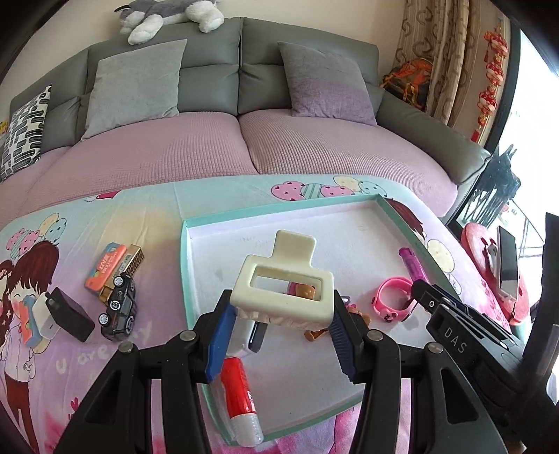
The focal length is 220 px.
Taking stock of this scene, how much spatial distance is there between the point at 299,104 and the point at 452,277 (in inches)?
28.46

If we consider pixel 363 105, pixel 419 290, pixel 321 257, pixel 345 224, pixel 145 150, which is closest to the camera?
pixel 419 290

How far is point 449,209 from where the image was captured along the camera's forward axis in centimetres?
69.6

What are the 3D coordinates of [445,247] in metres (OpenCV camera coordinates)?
(0.289, 0.011, 0.289)

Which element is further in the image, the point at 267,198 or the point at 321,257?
the point at 267,198

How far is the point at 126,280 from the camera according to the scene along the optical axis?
0.175 metres

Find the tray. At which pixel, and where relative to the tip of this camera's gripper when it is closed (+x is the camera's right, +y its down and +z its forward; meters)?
(196, 265), offset (-0.091, -0.007, 0.095)

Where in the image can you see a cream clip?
[283,290]

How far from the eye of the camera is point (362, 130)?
26.53 inches

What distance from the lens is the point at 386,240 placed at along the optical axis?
28.7cm

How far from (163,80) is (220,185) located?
0.612 metres

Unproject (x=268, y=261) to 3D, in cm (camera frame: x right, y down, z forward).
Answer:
(-0.5, 1.1, 11.7)

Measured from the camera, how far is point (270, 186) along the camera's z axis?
1.136 feet

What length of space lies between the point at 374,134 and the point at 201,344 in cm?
84.8

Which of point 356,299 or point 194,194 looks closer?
point 356,299

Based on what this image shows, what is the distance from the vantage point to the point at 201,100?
68.0cm

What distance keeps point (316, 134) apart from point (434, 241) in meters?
0.432

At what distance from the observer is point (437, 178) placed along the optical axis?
589 millimetres

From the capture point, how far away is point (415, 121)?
0.762m
